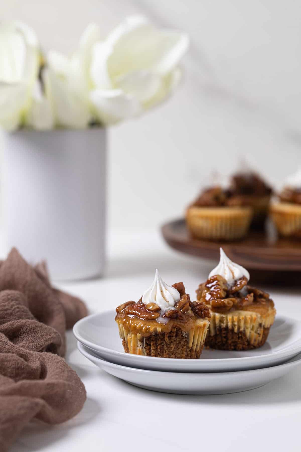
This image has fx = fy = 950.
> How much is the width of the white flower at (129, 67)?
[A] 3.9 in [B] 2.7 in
A
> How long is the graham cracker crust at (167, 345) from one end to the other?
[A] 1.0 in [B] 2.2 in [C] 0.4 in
B
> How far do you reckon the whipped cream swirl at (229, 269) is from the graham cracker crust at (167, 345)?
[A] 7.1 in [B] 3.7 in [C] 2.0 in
B
